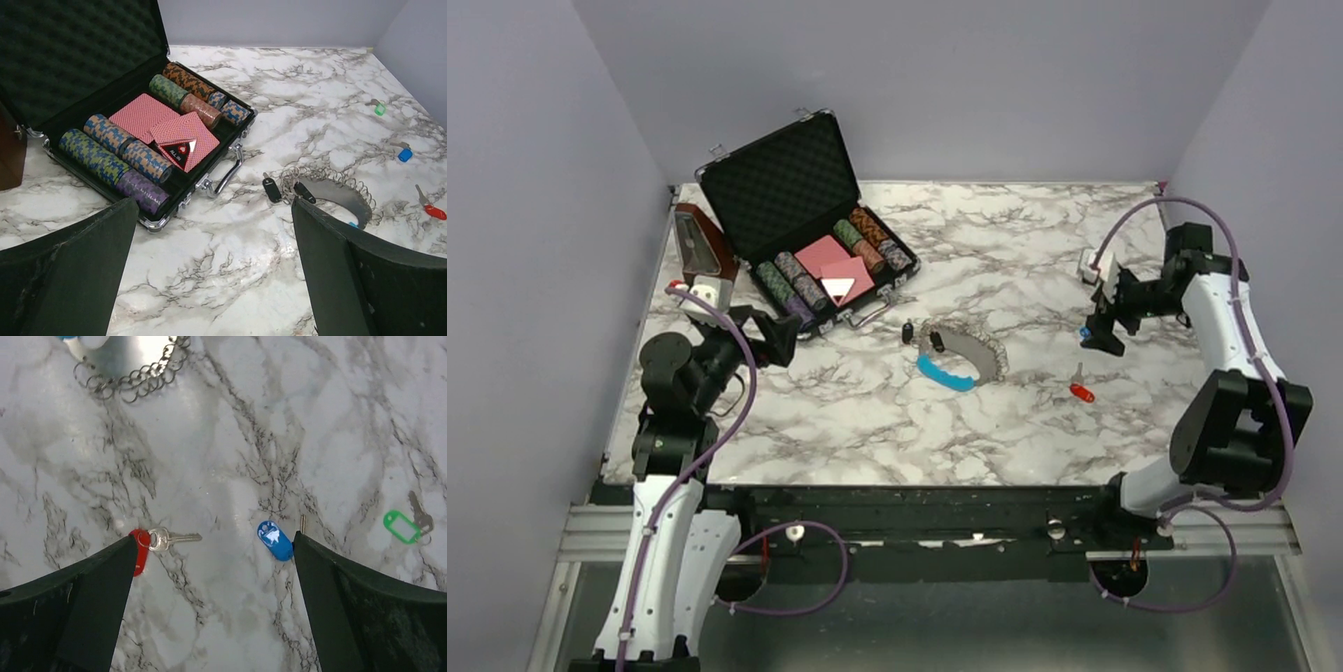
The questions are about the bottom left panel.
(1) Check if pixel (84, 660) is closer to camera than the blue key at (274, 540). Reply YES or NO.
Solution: YES
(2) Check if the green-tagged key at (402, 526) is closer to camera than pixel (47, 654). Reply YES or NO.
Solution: NO
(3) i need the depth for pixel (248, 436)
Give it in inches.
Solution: 10.7 inches
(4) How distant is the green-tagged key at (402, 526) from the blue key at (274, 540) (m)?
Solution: 0.150 meters
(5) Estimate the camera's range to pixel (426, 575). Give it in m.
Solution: 0.316 meters
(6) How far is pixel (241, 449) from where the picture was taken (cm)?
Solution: 27.3 centimeters
